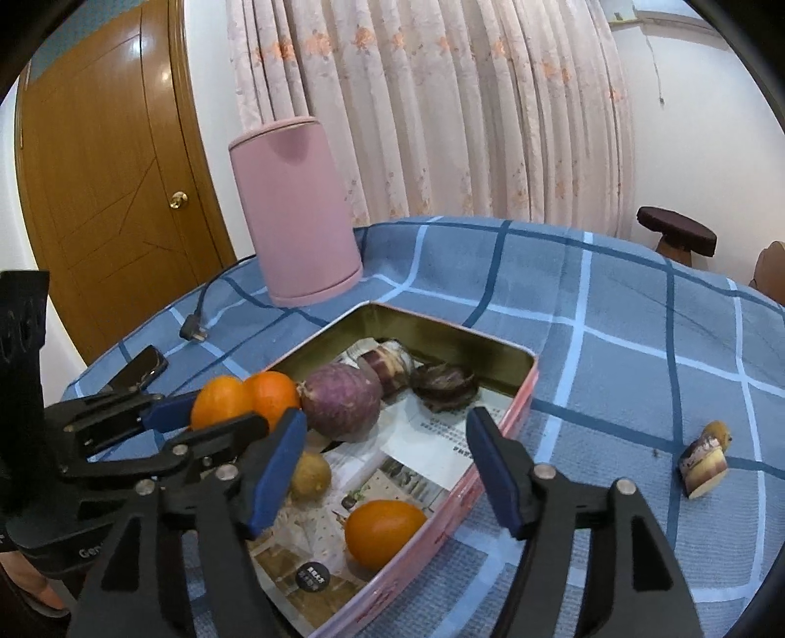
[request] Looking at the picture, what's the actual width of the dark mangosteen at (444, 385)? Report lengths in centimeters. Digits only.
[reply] 4.3
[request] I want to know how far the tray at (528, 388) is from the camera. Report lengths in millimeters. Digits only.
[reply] 149
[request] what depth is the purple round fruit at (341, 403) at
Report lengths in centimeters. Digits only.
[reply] 16.6
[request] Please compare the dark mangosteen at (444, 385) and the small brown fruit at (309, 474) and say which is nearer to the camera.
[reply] small brown fruit
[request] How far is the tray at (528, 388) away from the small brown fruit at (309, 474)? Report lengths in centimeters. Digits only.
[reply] 12.7
